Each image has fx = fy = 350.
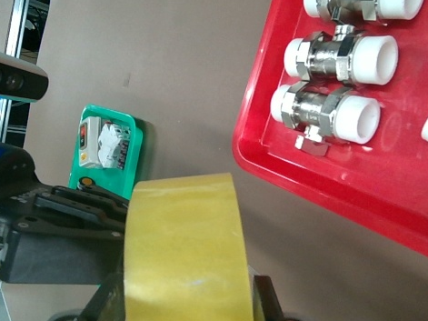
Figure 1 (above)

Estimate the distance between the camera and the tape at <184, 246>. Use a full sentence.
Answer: Measured from the camera, the tape at <184, 246> is 5.5 inches away.
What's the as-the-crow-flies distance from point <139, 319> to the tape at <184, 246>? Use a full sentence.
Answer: Measured in 3D, the distance from point <139, 319> to the tape at <184, 246> is 1.3 inches.
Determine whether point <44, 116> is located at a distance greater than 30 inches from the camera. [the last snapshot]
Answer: Yes.
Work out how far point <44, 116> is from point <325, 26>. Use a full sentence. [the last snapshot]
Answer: The straight-line distance between point <44, 116> and point <325, 26> is 39.3 inches.
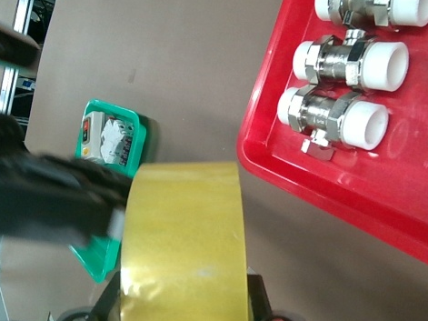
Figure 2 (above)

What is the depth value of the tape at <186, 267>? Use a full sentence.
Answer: The camera's distance to the tape at <186, 267> comes out to 5.1 inches.
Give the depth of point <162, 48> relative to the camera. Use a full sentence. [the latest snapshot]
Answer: Point <162, 48> appears at a camera distance of 25.5 inches.
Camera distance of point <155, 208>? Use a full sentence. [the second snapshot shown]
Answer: The estimated depth of point <155, 208> from the camera is 5.6 inches.
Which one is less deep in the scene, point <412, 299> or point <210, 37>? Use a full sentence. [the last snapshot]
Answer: Checking point <412, 299> against point <210, 37>, the one with less depth is point <412, 299>.
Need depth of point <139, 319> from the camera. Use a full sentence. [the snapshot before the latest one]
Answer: The z-distance from the camera to point <139, 319> is 5.3 inches.
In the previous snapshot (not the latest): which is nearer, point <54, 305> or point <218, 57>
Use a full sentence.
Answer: When point <54, 305> and point <218, 57> are compared by distance to the camera, the closer is point <218, 57>.
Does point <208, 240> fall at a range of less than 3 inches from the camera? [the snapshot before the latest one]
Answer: No.
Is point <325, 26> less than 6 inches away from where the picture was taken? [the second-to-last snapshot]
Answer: No.
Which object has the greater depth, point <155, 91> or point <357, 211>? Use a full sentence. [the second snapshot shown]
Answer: Of point <155, 91> and point <357, 211>, the one with the larger depth is point <155, 91>.
